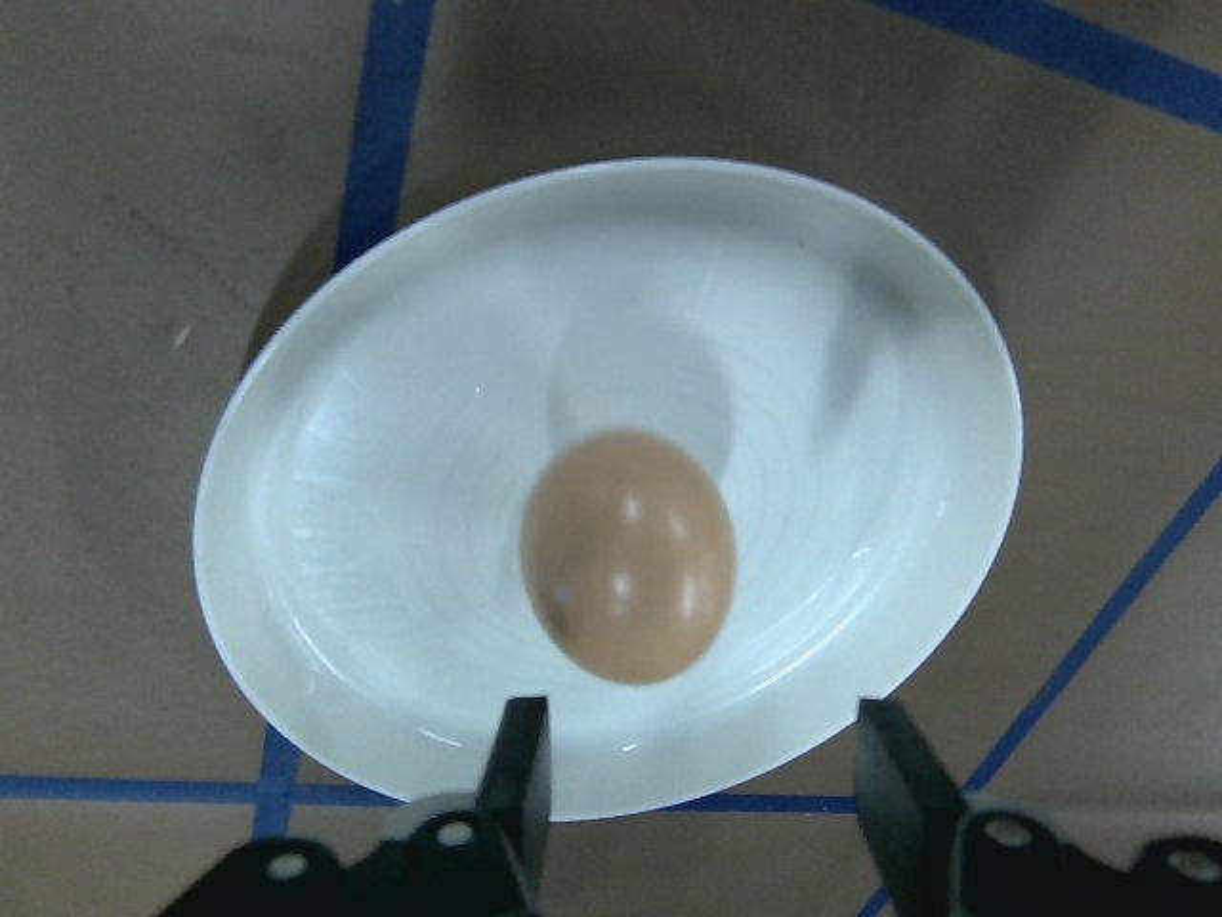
What is the depth value of the round white plate? Answer: That's 0.186 m.
check: width of the round white plate < 0.09 m? (Y/N) Answer: N
distance from the round white plate seen at <739, 310> to the brown egg seen at <625, 526>? Answer: Somewhere around 0.057 m.
